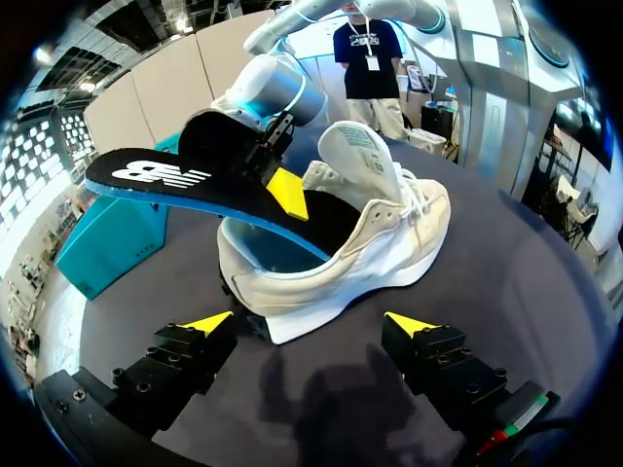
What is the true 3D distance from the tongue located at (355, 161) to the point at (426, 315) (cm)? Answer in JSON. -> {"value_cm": 16.7}
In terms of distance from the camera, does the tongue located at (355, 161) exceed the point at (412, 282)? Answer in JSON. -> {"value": false}
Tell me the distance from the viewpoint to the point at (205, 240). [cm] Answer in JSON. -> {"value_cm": 32.7}
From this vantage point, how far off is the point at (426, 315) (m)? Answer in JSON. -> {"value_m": 0.176}
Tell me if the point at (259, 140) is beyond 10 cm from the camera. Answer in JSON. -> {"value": true}
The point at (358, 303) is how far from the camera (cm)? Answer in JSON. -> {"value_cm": 20.5}
